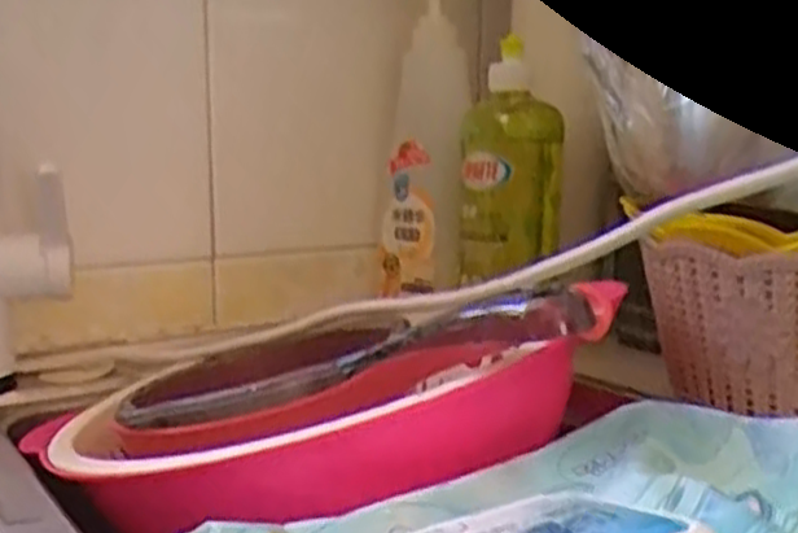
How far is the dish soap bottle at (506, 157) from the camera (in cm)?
65.6
